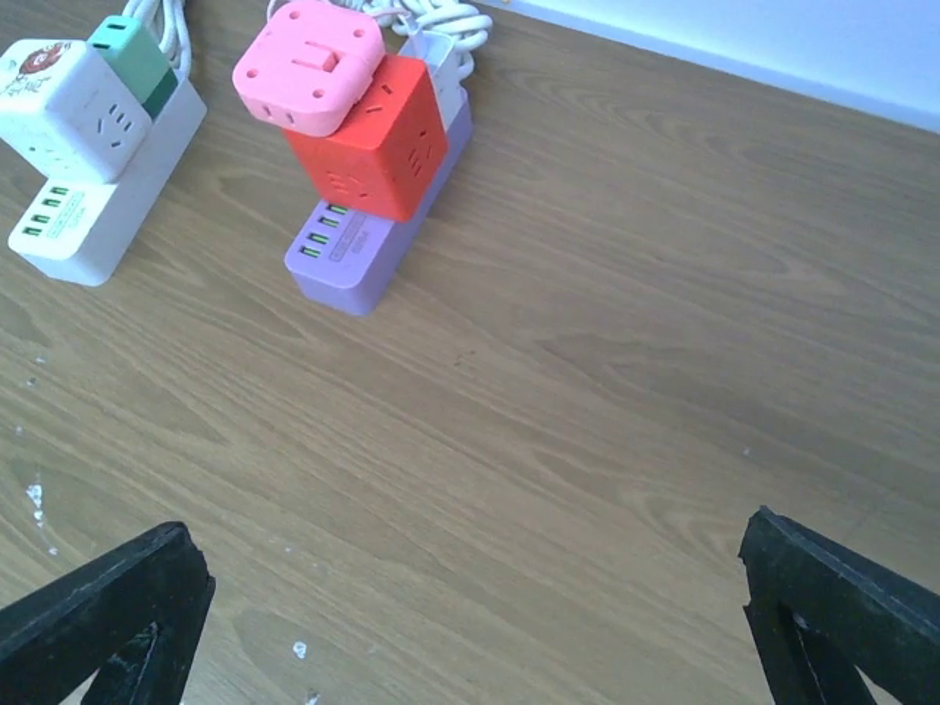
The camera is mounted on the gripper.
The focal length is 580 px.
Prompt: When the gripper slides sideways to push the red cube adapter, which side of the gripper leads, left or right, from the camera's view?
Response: left

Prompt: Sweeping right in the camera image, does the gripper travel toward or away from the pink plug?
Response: away from

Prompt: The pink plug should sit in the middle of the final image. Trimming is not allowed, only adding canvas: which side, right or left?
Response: left

